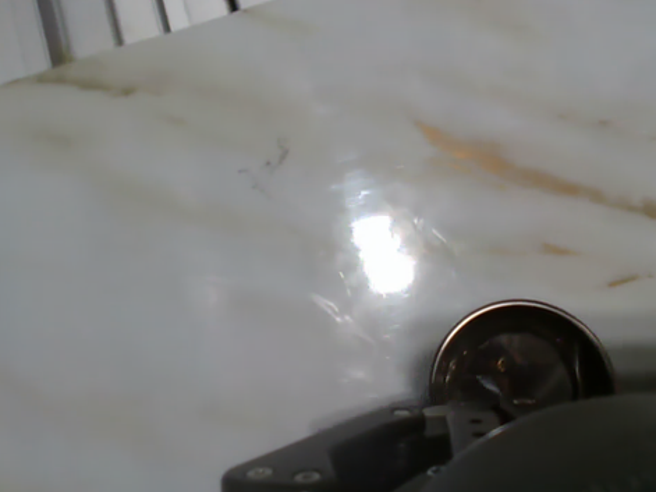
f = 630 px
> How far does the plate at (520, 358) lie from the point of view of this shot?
20.5 cm
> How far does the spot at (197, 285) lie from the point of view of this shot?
23.5 cm
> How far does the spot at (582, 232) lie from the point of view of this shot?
21.9 cm
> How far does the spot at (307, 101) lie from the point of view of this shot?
23.6 cm
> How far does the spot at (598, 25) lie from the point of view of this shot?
22.6 cm
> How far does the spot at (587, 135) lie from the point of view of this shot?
22.2 cm
